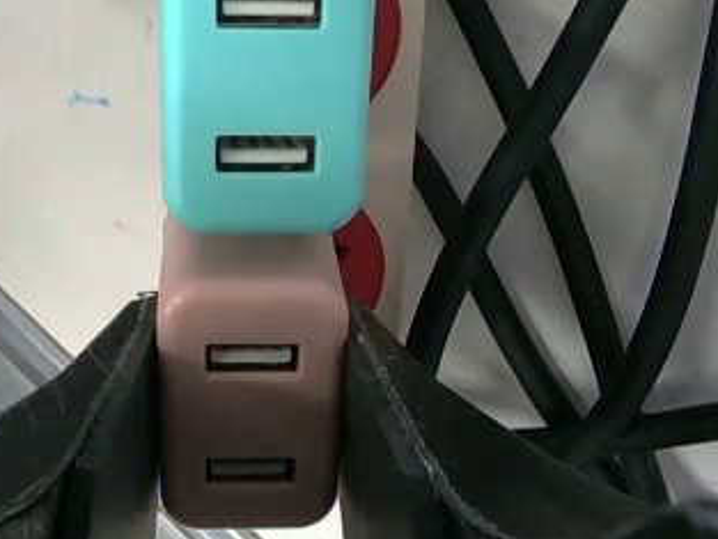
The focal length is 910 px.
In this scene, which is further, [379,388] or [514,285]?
[514,285]

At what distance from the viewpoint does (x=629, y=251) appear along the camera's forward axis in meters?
0.19

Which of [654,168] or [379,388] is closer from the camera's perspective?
[379,388]

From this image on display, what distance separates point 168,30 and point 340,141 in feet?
0.09

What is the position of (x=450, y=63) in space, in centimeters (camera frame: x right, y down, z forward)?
(1.9, -4.4, 19.4)

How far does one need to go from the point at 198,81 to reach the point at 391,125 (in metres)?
0.05

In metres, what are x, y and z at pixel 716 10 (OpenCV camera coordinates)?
(0.061, -0.045, 0.159)

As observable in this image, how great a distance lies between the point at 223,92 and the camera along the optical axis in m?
0.12

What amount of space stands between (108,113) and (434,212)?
0.10 meters

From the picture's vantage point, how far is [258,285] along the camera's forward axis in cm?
11.8

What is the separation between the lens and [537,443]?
0.669ft

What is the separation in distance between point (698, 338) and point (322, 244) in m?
0.10

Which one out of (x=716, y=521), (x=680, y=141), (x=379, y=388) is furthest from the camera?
(x=680, y=141)

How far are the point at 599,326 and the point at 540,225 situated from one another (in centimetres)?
2.4

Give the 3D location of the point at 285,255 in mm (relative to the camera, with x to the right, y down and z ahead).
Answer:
(-10, -2, 125)

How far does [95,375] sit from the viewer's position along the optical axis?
102 millimetres

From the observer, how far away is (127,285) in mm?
264

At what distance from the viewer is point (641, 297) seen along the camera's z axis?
0.19 m

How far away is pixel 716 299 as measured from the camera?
184mm

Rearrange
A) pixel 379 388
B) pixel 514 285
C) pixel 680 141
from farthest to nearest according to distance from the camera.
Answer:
pixel 514 285
pixel 680 141
pixel 379 388

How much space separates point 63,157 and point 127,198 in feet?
0.09

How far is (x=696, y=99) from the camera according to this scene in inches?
6.58
